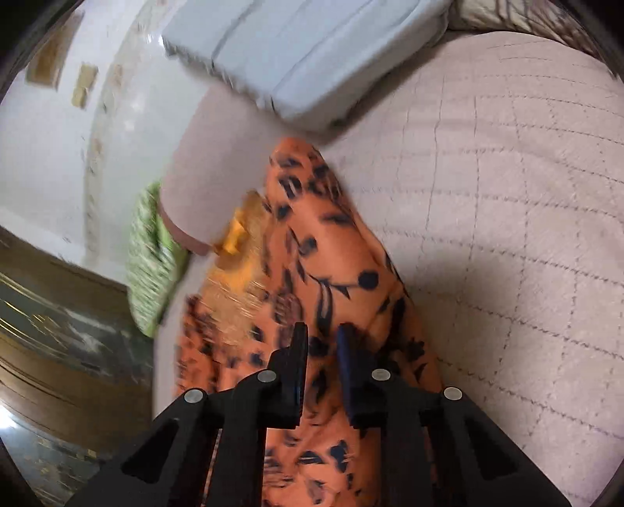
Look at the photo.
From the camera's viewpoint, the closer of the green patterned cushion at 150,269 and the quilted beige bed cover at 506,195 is the quilted beige bed cover.
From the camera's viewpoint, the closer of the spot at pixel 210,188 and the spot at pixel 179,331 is the spot at pixel 210,188.
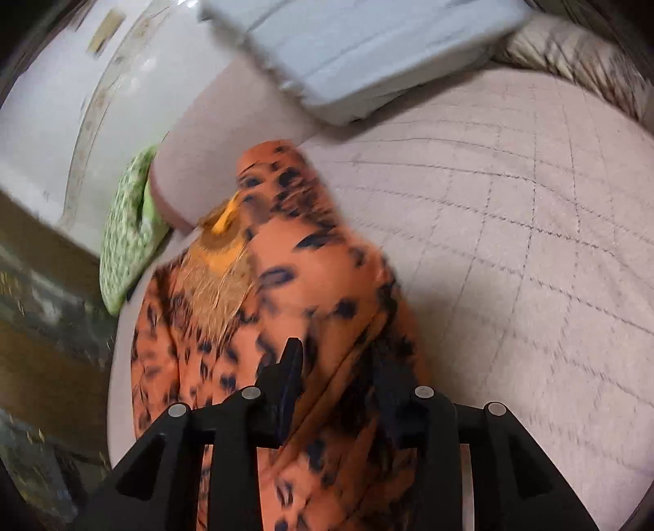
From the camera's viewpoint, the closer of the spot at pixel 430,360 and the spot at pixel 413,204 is the spot at pixel 430,360.
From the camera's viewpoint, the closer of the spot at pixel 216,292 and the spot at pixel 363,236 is the spot at pixel 363,236.
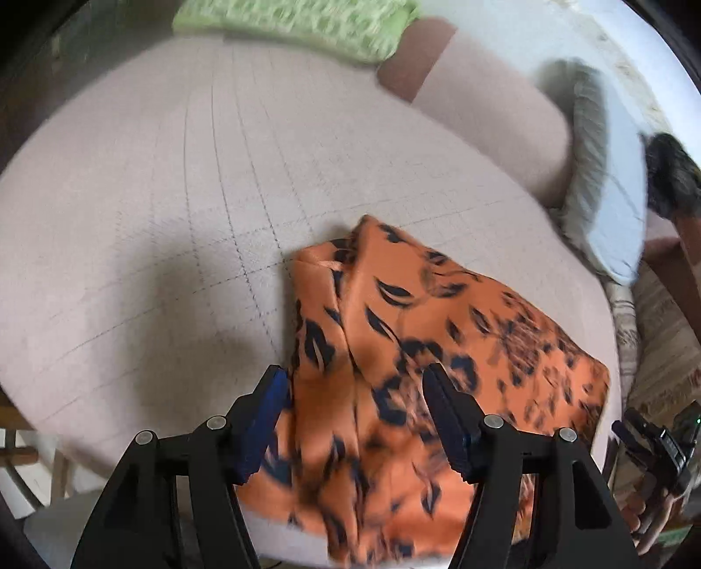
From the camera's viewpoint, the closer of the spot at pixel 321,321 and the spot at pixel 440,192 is the spot at pixel 321,321.
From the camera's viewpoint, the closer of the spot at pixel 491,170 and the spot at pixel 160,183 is the spot at pixel 160,183.
